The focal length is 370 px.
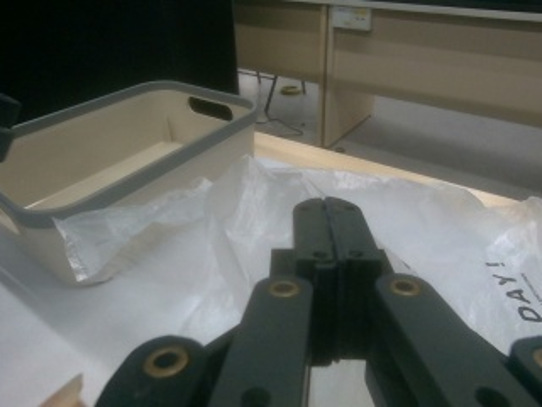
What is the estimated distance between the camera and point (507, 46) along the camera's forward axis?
49.90 inches

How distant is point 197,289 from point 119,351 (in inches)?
2.95

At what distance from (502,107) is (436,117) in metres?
0.887

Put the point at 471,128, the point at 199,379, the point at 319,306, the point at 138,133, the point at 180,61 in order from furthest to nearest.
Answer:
the point at 471,128, the point at 180,61, the point at 138,133, the point at 319,306, the point at 199,379

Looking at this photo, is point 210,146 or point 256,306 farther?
point 210,146

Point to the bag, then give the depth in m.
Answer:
[449,221], 0.336 m

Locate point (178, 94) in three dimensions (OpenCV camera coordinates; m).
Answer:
(-0.125, -0.148, 0.507)

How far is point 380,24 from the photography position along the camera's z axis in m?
1.497

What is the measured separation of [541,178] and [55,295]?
6.597 feet

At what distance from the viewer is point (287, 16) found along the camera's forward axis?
1.747 metres

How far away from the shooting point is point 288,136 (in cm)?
208.2

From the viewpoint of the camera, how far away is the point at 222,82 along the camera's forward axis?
55.85 inches

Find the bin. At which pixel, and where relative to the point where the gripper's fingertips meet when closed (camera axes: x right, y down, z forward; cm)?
[144, 99], offset (-18.5, -14.9, 39.3)

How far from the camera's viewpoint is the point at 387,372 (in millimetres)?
67

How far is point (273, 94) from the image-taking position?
2.567 meters

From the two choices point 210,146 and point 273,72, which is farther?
point 273,72

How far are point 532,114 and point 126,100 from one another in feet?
4.791

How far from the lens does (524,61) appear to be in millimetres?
1261

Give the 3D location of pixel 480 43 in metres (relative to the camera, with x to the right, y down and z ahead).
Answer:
(0.772, -0.591, 1.312)
